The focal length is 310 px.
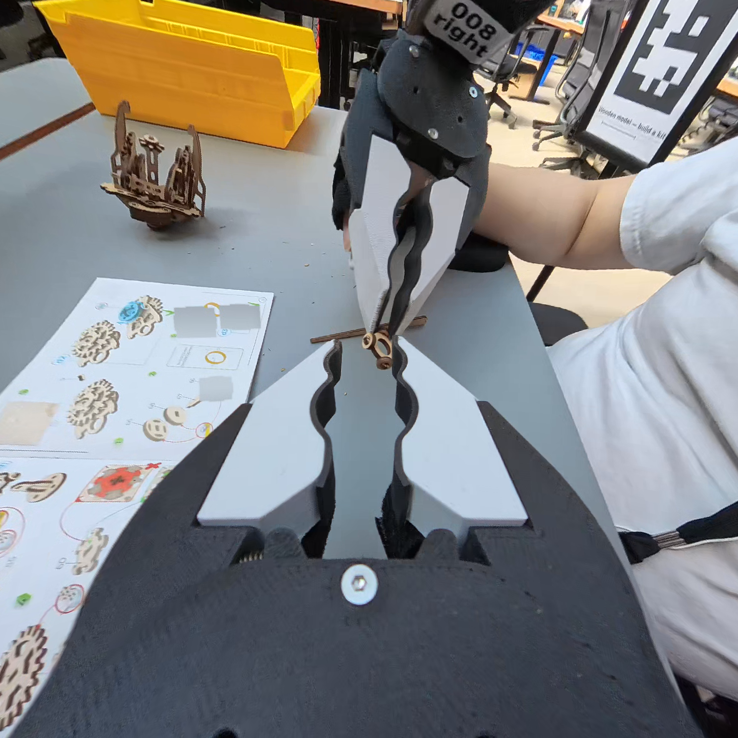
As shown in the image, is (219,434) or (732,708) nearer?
(219,434)

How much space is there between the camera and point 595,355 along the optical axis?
1.000ft

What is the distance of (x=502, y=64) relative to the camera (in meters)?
2.842

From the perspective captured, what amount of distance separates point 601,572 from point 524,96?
571.0cm

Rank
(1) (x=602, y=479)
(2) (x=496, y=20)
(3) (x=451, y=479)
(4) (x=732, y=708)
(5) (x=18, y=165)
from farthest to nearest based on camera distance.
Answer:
(5) (x=18, y=165) > (4) (x=732, y=708) > (1) (x=602, y=479) > (2) (x=496, y=20) > (3) (x=451, y=479)

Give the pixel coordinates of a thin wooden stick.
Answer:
[339,335]

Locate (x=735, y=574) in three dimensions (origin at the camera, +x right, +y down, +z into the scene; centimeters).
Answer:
(23.8, 13.3, 20.1)

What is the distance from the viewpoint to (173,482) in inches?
2.80

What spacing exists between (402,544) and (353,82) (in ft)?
13.279

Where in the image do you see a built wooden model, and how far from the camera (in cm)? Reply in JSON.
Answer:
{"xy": [155, 179], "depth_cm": 27.6}

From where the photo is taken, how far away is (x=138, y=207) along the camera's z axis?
272 millimetres

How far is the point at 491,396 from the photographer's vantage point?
0.244 meters

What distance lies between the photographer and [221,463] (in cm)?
7.6

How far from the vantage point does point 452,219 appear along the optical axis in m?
0.181

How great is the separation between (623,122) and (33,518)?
3.326 ft

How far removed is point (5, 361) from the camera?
20.3 centimetres

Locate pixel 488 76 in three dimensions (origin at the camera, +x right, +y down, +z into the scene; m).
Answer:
(1.133, -2.780, 2.941)

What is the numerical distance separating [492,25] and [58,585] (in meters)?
0.320

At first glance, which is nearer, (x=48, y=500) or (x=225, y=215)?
(x=48, y=500)
